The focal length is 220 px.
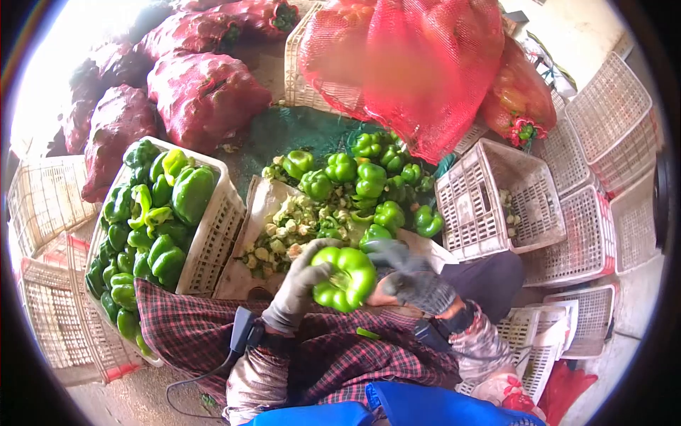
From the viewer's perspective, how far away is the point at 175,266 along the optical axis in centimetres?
32.1

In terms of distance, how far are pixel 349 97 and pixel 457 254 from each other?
0.58 metres

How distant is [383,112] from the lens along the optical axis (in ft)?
1.61

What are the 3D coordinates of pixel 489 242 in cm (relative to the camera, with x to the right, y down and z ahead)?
(41.9, 12.0, 49.4)

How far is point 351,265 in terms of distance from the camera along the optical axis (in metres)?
0.28

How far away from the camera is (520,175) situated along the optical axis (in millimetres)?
731

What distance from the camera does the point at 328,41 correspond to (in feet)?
1.27

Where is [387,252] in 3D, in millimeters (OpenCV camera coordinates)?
(67, 73, 292)

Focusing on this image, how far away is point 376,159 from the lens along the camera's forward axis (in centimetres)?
77.2

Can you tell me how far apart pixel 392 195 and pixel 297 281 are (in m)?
0.53

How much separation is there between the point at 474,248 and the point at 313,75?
642 millimetres

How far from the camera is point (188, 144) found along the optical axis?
1.984 feet

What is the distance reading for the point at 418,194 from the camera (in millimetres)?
770

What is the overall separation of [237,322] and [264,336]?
4.4cm

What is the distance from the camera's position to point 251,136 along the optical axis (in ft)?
2.64

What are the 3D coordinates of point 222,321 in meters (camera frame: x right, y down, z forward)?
(-0.201, 0.211, 0.295)
